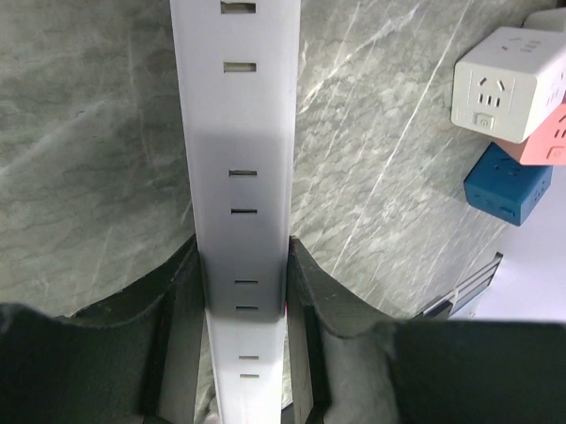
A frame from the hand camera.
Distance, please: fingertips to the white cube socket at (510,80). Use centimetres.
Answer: 23.2
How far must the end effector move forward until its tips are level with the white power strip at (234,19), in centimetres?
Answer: 1.0
